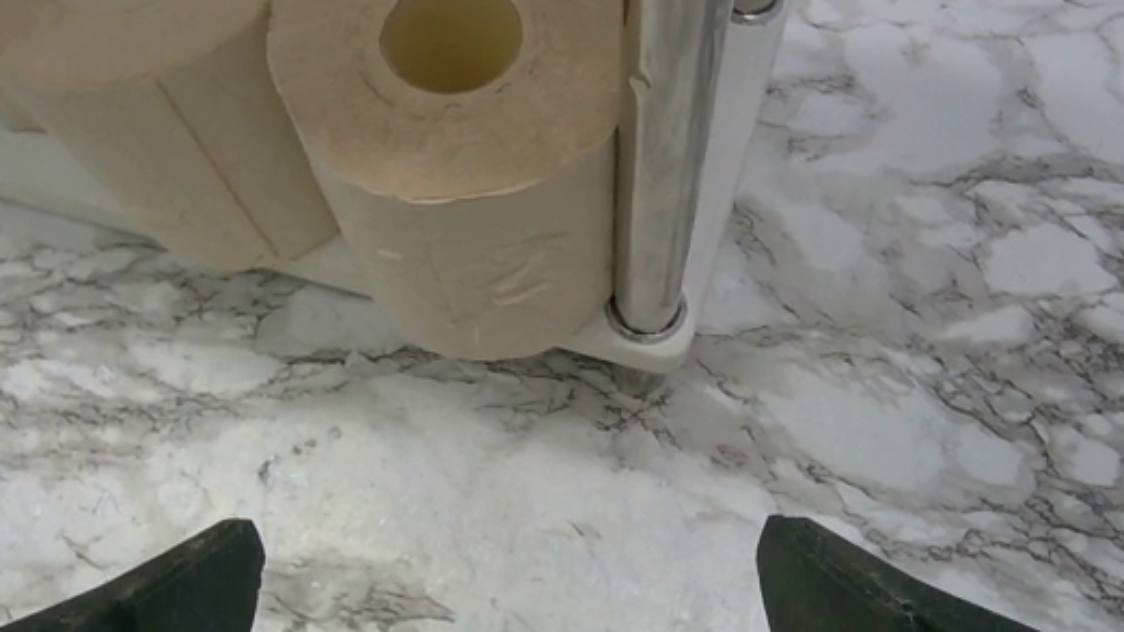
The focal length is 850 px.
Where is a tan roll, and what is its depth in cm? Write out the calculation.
Pixel: (445, 37)
Edge pixels: (300, 132), (611, 132)
Apparent size = 611 - 300 = 311 px
Physical size ≈ 8.6 cm
Distance from the camera = focal length × physical size / apparent size = 850 × 8.6 / 311 = 23.5 cm
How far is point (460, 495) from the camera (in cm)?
37.7
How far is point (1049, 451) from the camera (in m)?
0.37
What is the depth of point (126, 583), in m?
0.11
